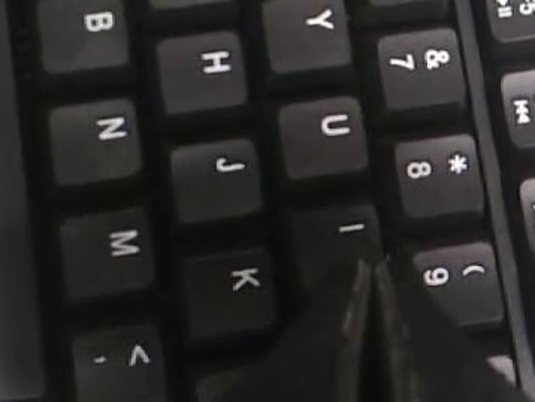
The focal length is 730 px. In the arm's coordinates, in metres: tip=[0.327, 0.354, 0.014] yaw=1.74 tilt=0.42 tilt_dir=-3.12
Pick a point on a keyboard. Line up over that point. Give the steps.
Keyboard: at (235, 56)
Spot straight below the gripper: (368, 344)
Error right in the picture: about -0.024 m
Error up in the picture: about 0.050 m
Picture right, in the arm's axes = (cos(yaw), sin(yaw)) = (cos(1.74), sin(1.74)) = (-0.168, 0.986)
Picture up, in the arm's axes = (-sin(yaw), cos(yaw)) = (-0.986, -0.168)
Move = error right * picture right + error up * picture up = -0.024 * (-0.168, 0.986) + 0.050 * (-0.986, -0.168) = (-0.045, -0.032) m
Goal = tip + move = (0.327, 0.354) + (-0.045, -0.032) = (0.282, 0.322) m
Distance to move = sqrt((-0.045)^2 + (-0.032)^2) = 0.055 m
Lined up before moving (within 0.02 m)? 0.055 >= 0.02, so no
